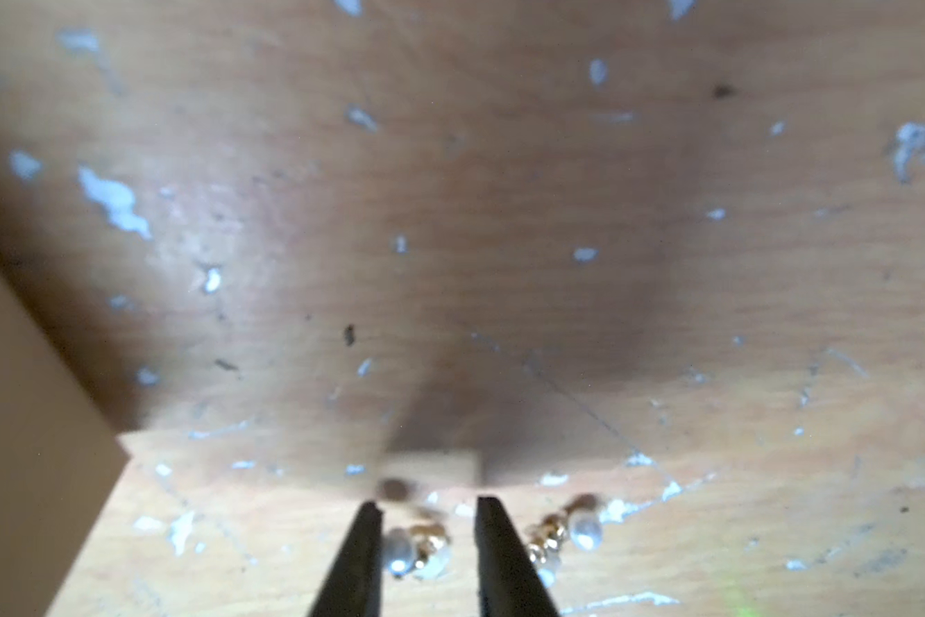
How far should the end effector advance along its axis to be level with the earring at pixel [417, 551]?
0.6 centimetres.
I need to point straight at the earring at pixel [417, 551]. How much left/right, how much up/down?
Left 0.4 centimetres / down 1.6 centimetres.
